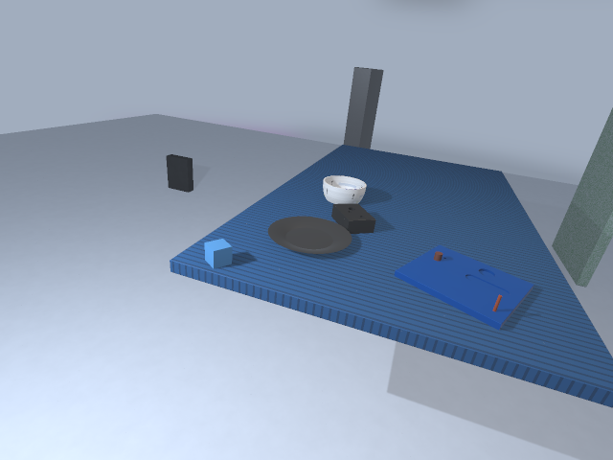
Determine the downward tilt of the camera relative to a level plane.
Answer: ~25 deg
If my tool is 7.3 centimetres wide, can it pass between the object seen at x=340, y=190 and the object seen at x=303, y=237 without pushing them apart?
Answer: yes
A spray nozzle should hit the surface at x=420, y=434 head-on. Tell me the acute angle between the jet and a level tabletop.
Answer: ~90 deg
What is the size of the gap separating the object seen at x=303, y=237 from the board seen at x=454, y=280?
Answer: ~11.7 centimetres
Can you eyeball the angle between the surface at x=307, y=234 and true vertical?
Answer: ~90 deg
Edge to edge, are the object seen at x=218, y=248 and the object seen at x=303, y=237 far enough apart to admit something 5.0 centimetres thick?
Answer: yes
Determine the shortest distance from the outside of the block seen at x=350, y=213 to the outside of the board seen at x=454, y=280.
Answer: ~14.5 centimetres
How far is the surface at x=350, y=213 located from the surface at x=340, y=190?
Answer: ~13.6 centimetres
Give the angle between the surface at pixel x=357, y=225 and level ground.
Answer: ~89 deg
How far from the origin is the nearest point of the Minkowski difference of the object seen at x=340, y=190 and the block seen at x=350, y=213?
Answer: ~5.9 centimetres
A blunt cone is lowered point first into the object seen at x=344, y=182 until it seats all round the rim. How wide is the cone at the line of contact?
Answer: ~12.1 centimetres
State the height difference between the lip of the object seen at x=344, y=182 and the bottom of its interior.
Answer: ~4.9 centimetres
